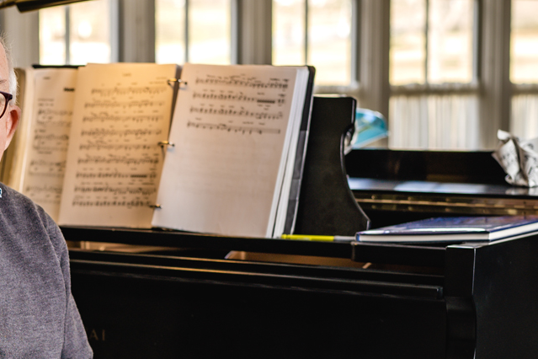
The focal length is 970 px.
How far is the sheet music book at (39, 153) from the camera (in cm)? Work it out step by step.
Opposite edges: (76, 68), (55, 221)
Real size: about 37.9 cm
Size in the image = sqrt((76 - 55)^2 + (221 - 68)^2) = 154 px
Depth = focal length * real size / size in the image = 970 * 37.9 / 154 = 238.7 cm
